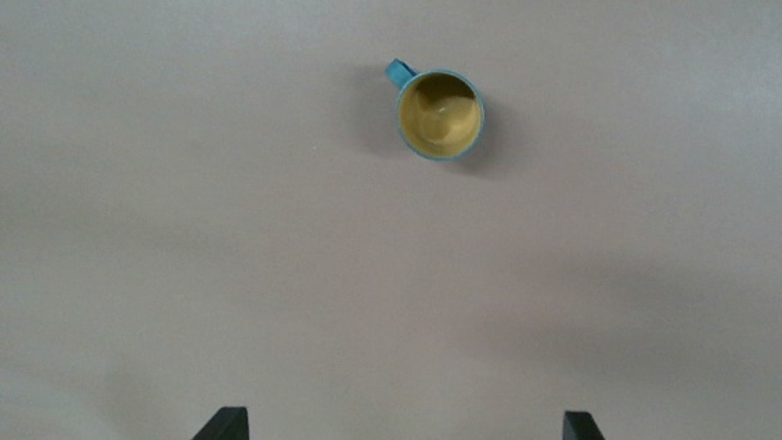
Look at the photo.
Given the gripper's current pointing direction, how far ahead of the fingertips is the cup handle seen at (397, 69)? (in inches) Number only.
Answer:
14
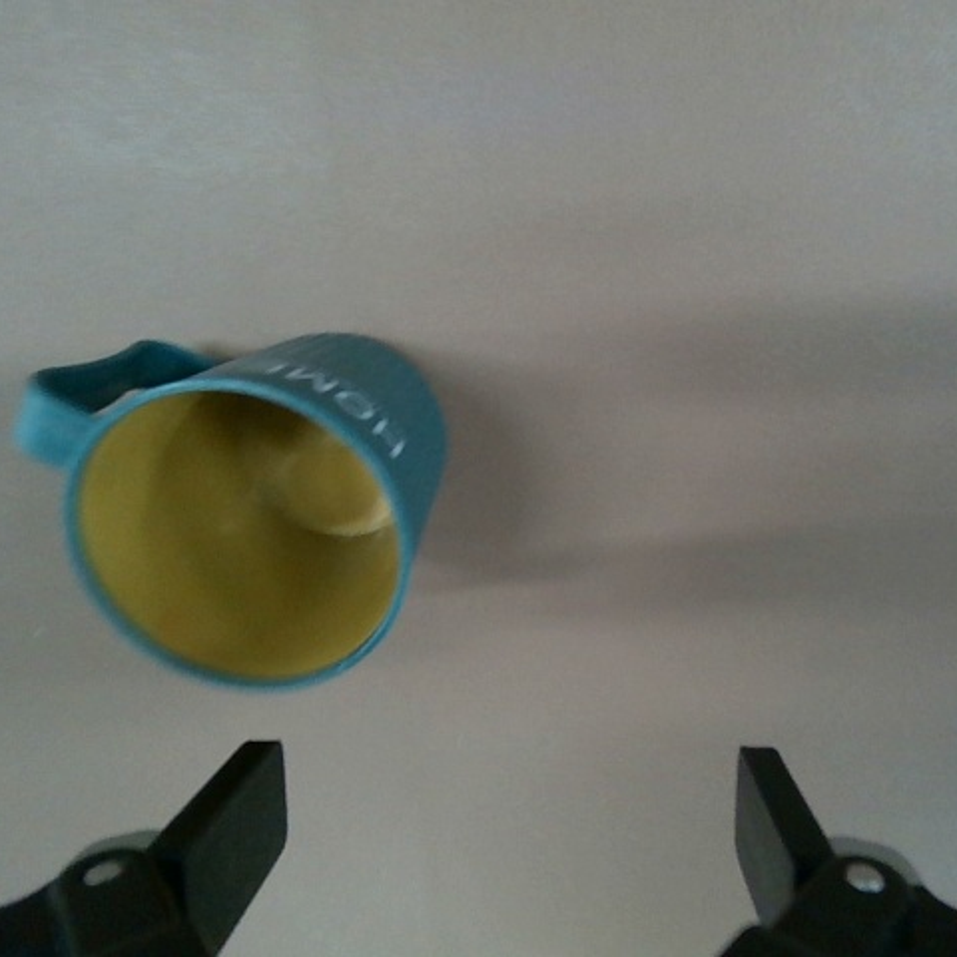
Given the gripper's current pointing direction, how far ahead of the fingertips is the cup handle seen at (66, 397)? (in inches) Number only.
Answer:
2
